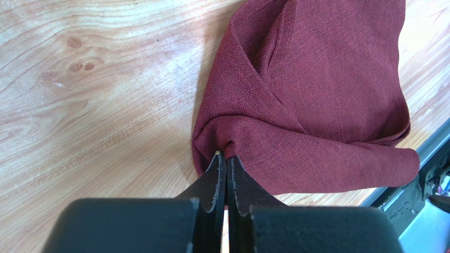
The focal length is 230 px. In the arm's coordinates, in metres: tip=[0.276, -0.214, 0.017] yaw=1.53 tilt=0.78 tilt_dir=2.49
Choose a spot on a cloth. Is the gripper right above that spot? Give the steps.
Cloth: at (303, 111)
Where the gripper would land: (219, 152)
Error right in the image ≈ 0.080 m
Error up in the image ≈ 0.022 m
Image right, in the arm's axes = (cos(yaw), sin(yaw)) = (cos(1.53), sin(1.53)) = (0.041, 0.999)
Image up, in the arm's axes = (-sin(yaw), cos(yaw)) = (-0.999, 0.041)
Move = error right * image right + error up * image up = 0.080 * (0.041, 0.999) + 0.022 * (-0.999, 0.041) = (-0.019, 0.081) m
Target = tip + move = (0.276, -0.214) + (-0.019, 0.081) = (0.257, -0.133) m
Length of the move = sqrt((-0.019)^2 + 0.081^2) = 0.083 m
Lined up (within 0.02 m)? 0.083 >= 0.02, so no
